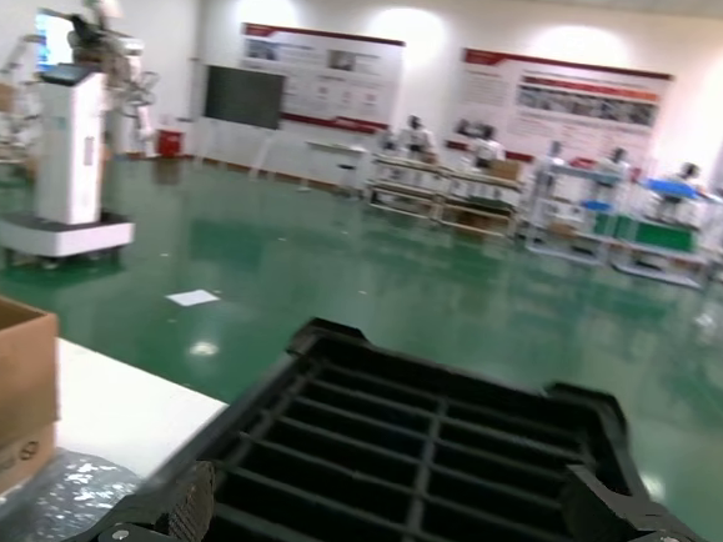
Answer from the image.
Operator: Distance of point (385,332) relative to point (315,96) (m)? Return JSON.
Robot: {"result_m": 4.90}
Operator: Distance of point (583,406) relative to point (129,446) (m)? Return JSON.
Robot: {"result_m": 0.50}
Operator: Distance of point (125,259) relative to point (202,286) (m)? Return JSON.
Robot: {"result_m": 0.70}
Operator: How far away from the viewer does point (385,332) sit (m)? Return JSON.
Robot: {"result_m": 2.92}
